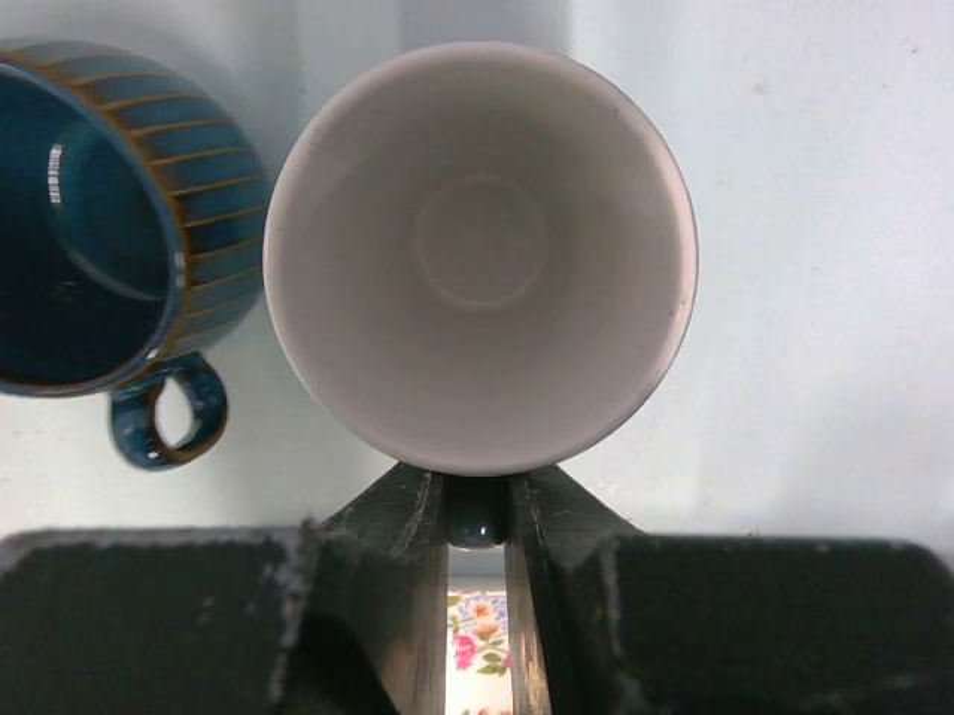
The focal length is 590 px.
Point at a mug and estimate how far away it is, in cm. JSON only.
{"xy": [91, 304], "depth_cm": 17.1}
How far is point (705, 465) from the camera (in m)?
0.21
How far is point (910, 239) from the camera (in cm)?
17.6
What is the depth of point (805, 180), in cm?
17.1
